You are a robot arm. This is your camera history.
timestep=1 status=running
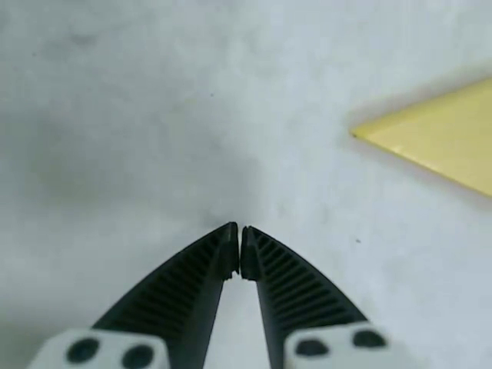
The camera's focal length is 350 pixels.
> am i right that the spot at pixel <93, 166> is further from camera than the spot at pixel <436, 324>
No.
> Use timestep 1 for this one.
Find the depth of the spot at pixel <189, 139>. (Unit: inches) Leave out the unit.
4.5
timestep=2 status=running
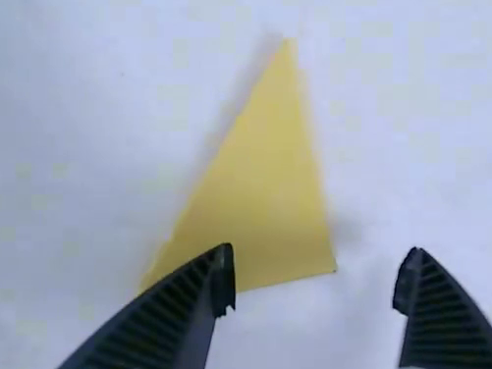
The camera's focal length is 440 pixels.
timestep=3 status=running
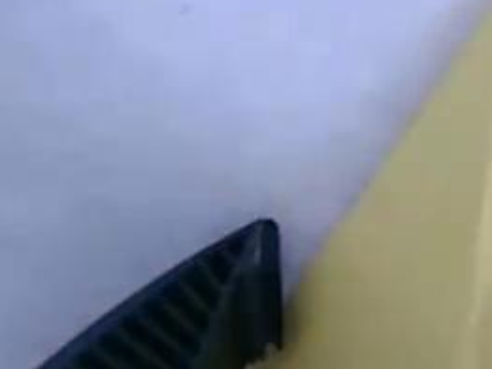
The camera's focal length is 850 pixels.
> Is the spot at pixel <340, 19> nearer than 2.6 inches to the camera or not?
No.
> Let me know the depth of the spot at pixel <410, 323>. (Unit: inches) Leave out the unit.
4.6
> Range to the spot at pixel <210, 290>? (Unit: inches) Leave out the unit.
4.5
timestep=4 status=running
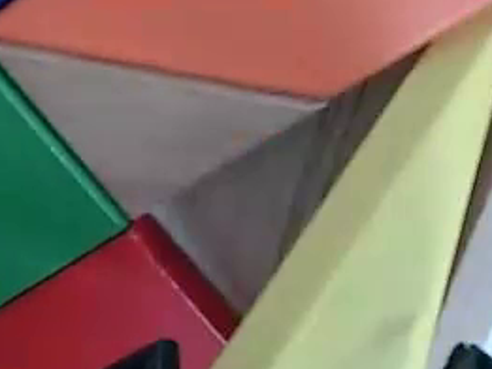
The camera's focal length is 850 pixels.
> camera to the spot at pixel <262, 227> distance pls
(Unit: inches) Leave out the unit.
5.7
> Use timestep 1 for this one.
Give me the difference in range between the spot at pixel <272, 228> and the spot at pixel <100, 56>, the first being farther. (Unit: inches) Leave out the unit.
0.9
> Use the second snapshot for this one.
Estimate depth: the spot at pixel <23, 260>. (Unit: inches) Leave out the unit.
5.8
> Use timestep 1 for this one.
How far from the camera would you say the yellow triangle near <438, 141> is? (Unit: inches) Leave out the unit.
4.3
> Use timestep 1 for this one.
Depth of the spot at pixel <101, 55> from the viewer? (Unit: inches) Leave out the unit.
4.1
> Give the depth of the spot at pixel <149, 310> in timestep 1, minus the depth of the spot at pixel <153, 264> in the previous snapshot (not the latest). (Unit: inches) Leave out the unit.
-2.4
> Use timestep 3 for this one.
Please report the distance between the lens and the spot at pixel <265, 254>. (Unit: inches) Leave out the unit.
4.9
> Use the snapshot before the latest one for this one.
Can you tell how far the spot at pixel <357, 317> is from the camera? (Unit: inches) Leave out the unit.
4.8
